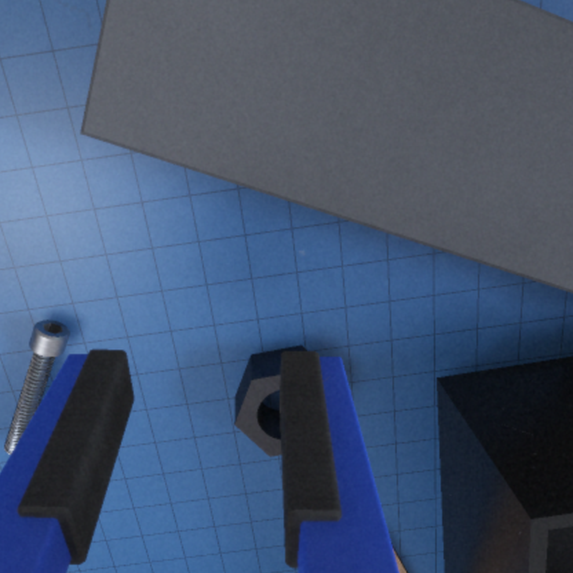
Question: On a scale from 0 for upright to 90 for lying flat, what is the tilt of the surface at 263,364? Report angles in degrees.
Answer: 0

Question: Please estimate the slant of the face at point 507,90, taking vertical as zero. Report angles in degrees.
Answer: 90

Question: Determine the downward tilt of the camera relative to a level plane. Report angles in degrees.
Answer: 67

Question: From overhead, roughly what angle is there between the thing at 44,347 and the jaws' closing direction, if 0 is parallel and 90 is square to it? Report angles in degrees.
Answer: 67

